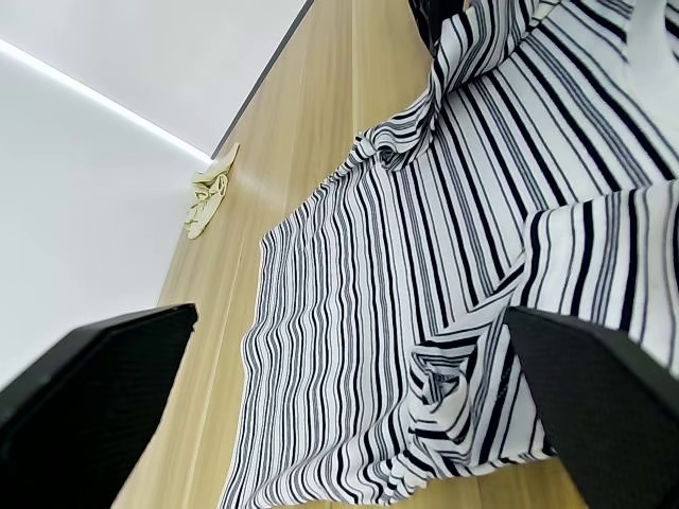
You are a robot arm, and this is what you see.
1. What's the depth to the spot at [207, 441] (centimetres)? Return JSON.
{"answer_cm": 32.8}
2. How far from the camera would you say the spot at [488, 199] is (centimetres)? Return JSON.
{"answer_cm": 17.8}
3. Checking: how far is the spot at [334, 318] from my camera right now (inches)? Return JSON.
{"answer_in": 9.6}
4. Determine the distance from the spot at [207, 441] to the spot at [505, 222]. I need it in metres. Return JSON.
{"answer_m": 0.338}
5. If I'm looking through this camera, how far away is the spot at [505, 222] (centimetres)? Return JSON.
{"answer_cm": 16.5}
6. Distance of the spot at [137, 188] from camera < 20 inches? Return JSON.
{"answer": false}
